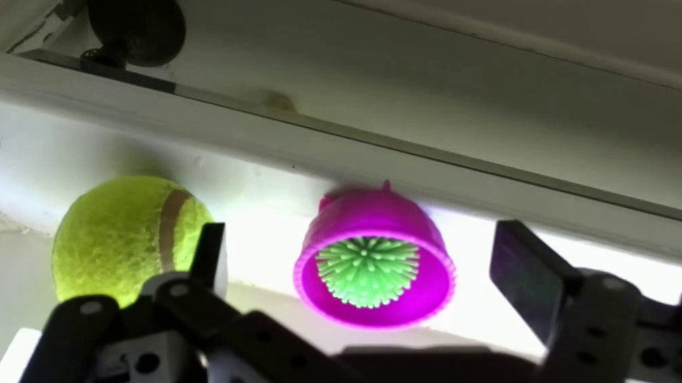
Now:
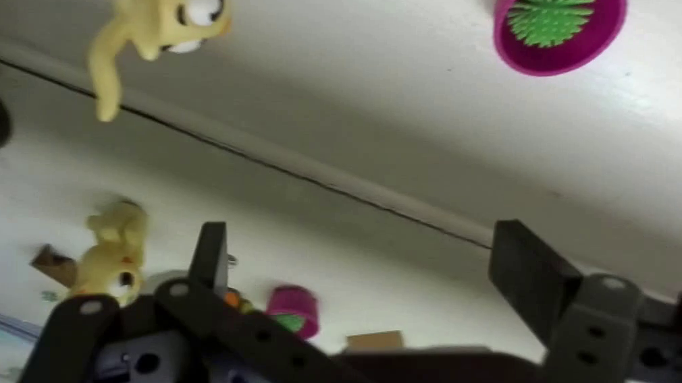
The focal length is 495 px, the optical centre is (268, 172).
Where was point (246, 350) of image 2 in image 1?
on the gripper
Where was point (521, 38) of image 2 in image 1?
out of view
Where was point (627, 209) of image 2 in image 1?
out of view
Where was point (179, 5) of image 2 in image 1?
out of view
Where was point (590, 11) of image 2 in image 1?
out of view
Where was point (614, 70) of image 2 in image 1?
out of view
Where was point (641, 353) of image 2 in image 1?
on the gripper
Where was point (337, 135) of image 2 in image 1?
out of view
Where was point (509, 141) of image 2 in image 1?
out of view
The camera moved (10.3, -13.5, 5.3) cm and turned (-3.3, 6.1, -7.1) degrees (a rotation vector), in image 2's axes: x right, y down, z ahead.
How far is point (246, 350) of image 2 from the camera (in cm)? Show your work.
Same point in image 1: it moves with the camera, so can't triangulate
Estimated depth ≈ 8.7 cm
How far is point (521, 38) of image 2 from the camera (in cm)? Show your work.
Same point in image 1: out of view, so can't triangulate
Estimated depth ≈ 26.4 cm
